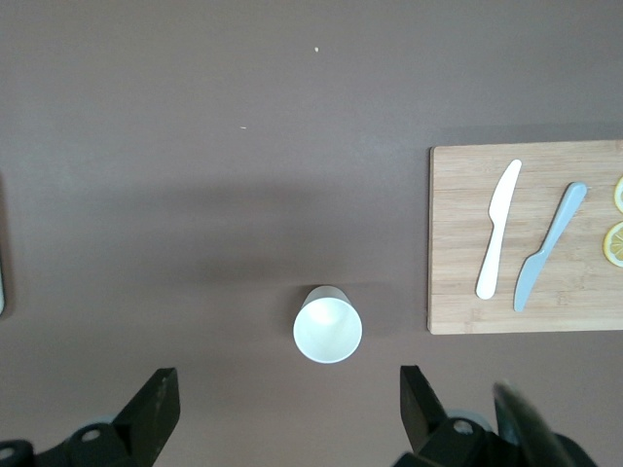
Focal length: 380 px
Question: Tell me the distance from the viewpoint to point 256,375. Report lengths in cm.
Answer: 51.3 centimetres.

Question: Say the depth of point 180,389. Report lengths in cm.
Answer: 51.8 centimetres.

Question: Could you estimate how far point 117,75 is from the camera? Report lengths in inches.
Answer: 17.9 inches.

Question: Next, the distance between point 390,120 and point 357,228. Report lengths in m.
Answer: 0.138 metres.

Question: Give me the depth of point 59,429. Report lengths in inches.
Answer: 20.8 inches.

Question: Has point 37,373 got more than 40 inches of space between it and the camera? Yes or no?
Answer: No.

